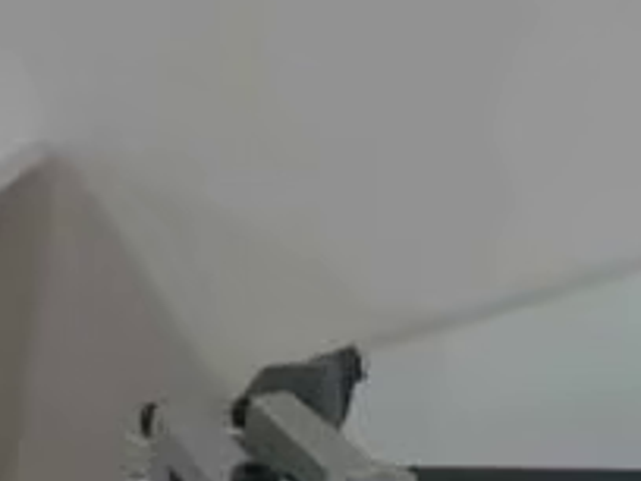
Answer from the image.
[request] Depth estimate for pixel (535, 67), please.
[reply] Approximately 637 mm.
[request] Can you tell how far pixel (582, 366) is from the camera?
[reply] Approximately 574 mm.
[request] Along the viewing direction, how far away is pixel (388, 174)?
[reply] Approximately 683 mm.
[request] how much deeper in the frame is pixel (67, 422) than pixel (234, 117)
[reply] Approximately 105 mm.
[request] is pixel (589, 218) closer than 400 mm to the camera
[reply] No.
